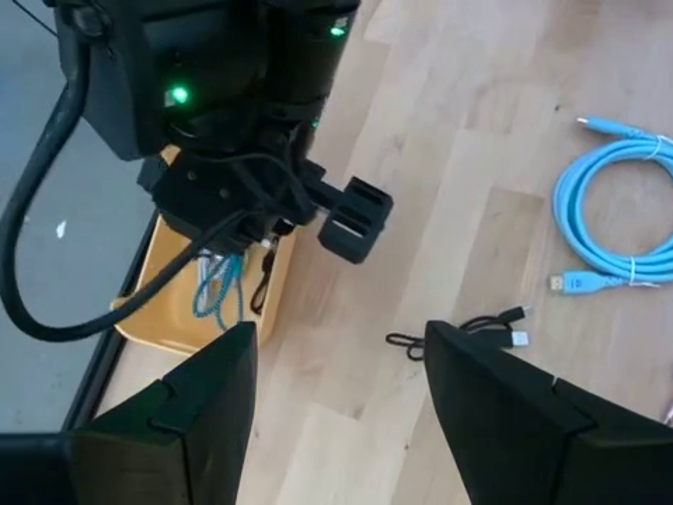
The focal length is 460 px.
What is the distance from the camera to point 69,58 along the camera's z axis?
0.156 meters

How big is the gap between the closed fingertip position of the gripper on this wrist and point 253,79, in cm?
12.5

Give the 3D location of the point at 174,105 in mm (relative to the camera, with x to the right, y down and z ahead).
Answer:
(-59, -53, 161)

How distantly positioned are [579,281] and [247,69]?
348 mm

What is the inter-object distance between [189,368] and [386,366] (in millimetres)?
361

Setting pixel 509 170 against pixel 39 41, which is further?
pixel 39 41

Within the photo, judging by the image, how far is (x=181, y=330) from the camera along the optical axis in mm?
444

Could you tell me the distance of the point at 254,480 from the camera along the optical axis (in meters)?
0.411

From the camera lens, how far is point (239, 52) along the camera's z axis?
6.73 inches

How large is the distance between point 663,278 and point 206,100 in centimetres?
40.1

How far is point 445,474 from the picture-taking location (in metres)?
0.393

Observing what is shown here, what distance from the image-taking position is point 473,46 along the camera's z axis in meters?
0.485

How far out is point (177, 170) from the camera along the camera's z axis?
22.4cm

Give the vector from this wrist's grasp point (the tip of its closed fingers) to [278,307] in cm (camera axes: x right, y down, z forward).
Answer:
(-5.9, 3.5, 33.8)

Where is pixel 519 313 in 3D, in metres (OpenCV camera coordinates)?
(0.155, 0.052, 0.401)

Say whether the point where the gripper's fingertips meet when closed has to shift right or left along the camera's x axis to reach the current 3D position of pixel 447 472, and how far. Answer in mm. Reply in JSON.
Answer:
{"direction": "right", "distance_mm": 94}

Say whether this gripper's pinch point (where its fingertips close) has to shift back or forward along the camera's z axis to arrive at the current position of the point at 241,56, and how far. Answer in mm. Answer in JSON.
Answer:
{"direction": "forward", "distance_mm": 63}

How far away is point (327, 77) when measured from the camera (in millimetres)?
223

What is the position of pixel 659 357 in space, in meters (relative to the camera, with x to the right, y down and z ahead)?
(0.265, 0.086, 0.394)

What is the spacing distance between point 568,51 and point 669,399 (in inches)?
13.01

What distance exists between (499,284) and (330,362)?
6.73 inches

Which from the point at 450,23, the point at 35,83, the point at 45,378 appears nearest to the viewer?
the point at 450,23

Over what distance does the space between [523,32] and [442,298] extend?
0.287 metres

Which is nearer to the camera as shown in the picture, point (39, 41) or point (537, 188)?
point (537, 188)

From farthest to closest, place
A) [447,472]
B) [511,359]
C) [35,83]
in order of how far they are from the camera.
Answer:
1. [35,83]
2. [447,472]
3. [511,359]

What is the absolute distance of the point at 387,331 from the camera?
0.428 meters

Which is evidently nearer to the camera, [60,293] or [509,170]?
[509,170]
